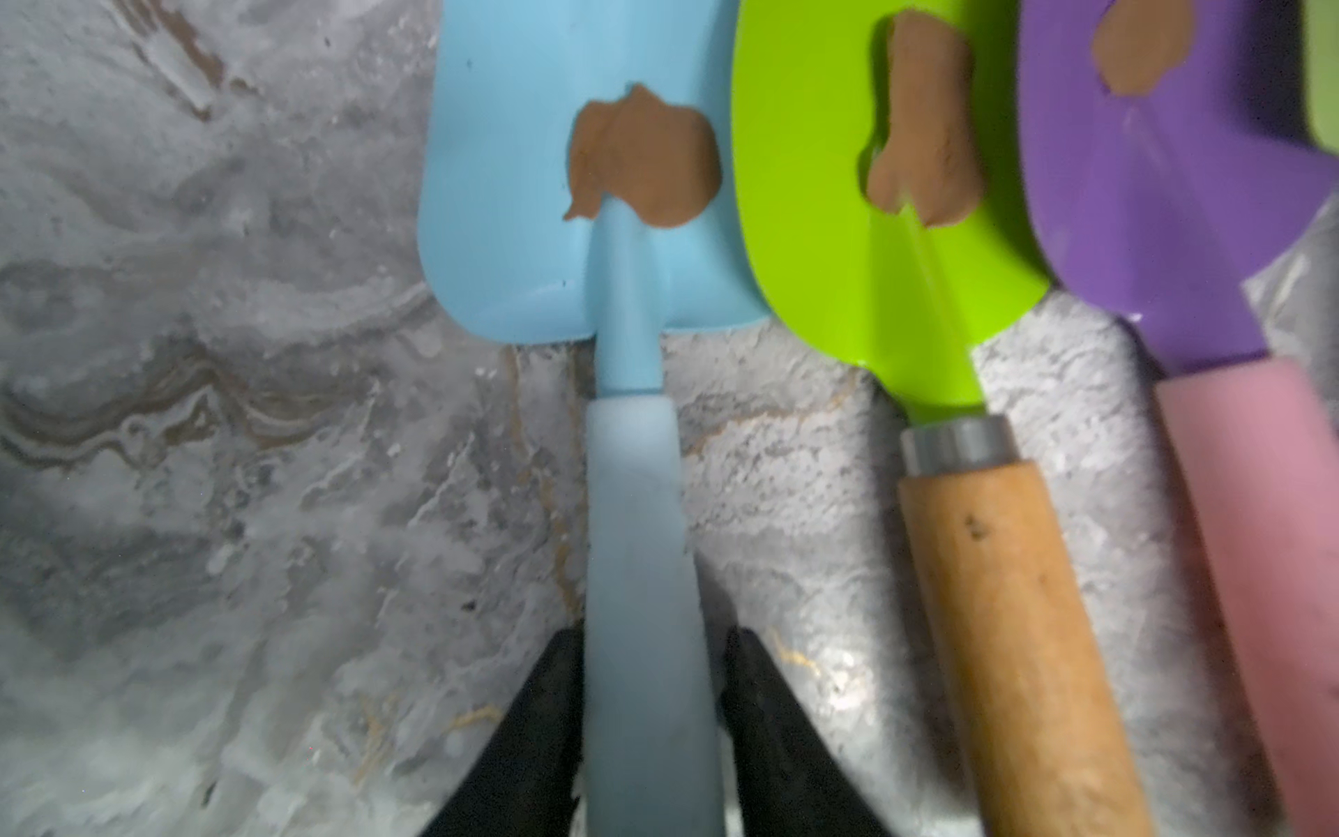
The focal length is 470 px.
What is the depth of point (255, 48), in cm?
10.1
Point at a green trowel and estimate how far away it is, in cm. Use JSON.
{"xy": [870, 239], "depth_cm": 8.8}
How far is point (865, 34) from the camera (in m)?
0.087
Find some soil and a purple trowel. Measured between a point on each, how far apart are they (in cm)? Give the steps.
Soil: pixel (644, 162), depth ≈ 9.3 cm
Purple trowel: pixel (1160, 217), depth ≈ 8.7 cm
Offset in the image plane ≈ 9.7 cm
Depth offset = 9.3 - 8.7 = 0.6 cm
Total distance = sqrt(offset in the image plane^2 + depth offset^2) = sqrt(9.7^2 + 0.6^2) = 9.7 cm
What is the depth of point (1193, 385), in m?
0.085
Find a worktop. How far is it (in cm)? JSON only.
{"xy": [217, 471], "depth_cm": 10.2}
